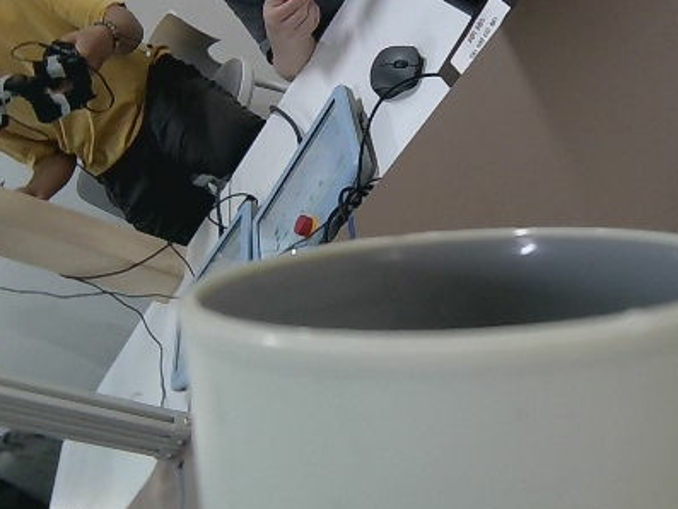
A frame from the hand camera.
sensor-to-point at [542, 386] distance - 3.5 in
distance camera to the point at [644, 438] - 3.7 in
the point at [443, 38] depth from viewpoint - 38.6 in
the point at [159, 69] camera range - 79.6 in
